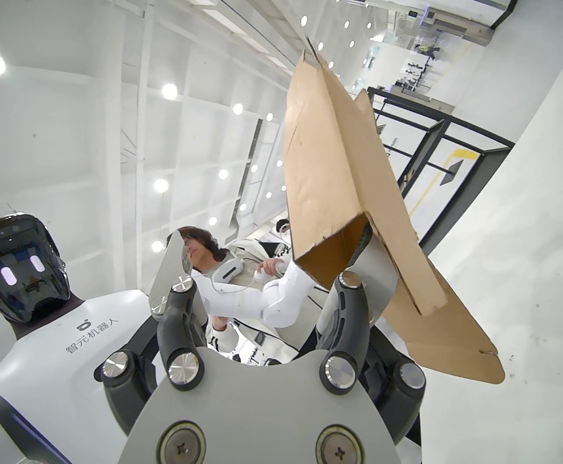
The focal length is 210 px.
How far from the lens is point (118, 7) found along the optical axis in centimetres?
202.1

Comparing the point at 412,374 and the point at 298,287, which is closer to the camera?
the point at 412,374

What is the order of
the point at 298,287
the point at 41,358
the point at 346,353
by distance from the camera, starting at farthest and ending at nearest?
the point at 298,287 → the point at 41,358 → the point at 346,353

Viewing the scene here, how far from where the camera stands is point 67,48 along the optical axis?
1.888 m

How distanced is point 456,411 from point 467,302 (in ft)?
0.521

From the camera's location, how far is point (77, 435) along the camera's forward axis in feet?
0.813

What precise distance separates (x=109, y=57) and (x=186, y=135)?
1334 millimetres

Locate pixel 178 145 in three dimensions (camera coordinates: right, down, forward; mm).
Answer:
(-1416, -1259, 3321)

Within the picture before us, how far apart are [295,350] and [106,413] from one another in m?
0.541

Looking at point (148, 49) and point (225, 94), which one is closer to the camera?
point (148, 49)

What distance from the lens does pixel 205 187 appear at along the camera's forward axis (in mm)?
4148

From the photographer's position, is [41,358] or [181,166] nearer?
[41,358]

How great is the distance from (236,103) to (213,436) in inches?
177.23

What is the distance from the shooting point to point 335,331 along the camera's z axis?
0.241ft

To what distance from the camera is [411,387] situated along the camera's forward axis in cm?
6.7

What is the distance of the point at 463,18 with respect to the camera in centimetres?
229.4

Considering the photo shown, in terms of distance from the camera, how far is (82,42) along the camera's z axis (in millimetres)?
1958

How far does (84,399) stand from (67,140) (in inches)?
117.19

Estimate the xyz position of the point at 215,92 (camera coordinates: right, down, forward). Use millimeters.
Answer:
(-873, -2215, 3452)

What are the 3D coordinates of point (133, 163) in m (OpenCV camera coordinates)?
(-1.862, -0.855, 2.899)

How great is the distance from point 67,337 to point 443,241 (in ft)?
2.447

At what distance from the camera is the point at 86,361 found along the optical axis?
29.4cm

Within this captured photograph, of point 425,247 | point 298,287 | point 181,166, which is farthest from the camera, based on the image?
point 181,166
